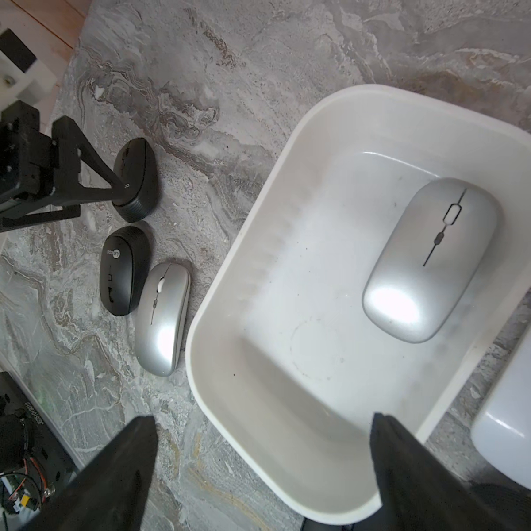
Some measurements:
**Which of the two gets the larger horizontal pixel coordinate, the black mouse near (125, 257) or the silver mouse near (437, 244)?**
The silver mouse.

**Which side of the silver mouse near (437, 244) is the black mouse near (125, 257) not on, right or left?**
Right.

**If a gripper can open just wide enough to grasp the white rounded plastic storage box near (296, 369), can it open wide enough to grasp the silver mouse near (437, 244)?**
Yes.

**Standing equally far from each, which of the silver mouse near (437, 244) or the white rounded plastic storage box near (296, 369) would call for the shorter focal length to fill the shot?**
The white rounded plastic storage box.

